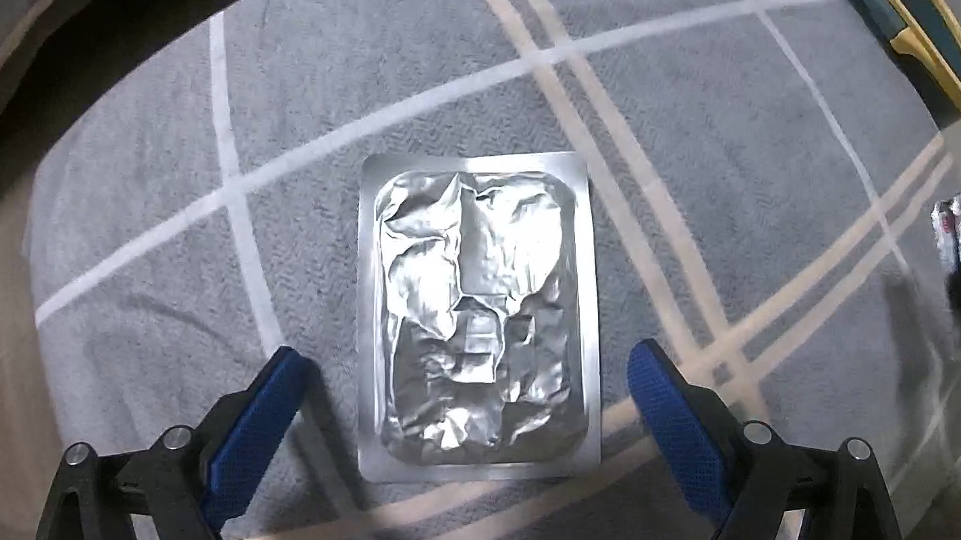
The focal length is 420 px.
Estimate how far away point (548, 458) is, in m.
0.104
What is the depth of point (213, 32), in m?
0.146
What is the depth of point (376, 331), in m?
0.112
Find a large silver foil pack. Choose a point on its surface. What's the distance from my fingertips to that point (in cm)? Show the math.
Where the fingertips would meet: at (467, 342), depth ≈ 13.1 cm
Large silver foil pack: at (476, 253), depth ≈ 11.3 cm
Forward = object depth - fingertip depth = 11.3 - 13.1 = -1.8 cm
Right of the fingertips ≈ 0.2 cm
Down from the fingertips ≈ -3.0 cm
Distance = sqrt(forward^2 + right^2 + down^2) = sqrt((-1.8)^2 + 0.2^2 + (-3.0)^2) = 3.5 cm
